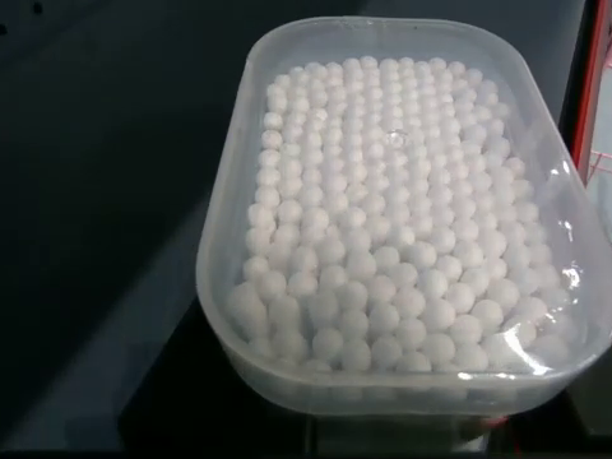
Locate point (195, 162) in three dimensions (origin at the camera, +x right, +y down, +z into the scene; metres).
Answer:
(-0.052, -0.032, 0.207)

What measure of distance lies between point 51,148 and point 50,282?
73 mm

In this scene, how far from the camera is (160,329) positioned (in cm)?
16.0

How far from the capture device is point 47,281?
0.568ft

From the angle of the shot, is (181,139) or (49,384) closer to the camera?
(49,384)

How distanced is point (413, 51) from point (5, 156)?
19.1 cm

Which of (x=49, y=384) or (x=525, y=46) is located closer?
(x=49, y=384)

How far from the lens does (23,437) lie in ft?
0.466

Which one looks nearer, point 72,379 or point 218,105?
point 72,379

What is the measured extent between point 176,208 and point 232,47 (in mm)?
120

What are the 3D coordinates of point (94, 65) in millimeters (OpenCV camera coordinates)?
(-115, -90, 244)

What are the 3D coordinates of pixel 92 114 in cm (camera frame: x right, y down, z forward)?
(-10.8, -5.8, 22.4)

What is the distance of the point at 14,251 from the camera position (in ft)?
0.594

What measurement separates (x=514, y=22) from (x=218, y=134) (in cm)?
18.7

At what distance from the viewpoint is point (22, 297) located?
17.0 centimetres

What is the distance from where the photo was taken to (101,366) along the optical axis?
153mm

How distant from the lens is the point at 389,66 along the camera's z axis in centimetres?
12.1

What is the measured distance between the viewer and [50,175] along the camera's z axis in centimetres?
20.2

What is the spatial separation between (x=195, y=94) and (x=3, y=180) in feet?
0.317

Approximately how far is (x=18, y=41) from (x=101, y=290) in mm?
169

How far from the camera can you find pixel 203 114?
0.225 metres
